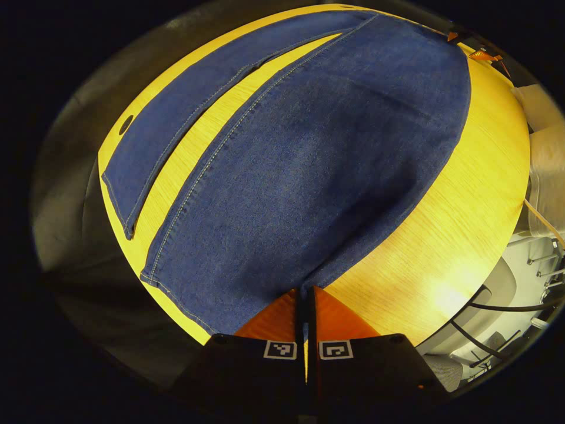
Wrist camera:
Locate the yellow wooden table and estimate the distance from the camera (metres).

<462, 224>, 0.102 metres

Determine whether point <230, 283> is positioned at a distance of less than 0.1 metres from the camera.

No.

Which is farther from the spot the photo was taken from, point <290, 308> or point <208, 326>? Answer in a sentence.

Ranking point <290, 308> and point <208, 326> by depth, the farther comes out as point <208, 326>.

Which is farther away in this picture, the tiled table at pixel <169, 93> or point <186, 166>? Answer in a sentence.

The camera can't see the tiled table from here.

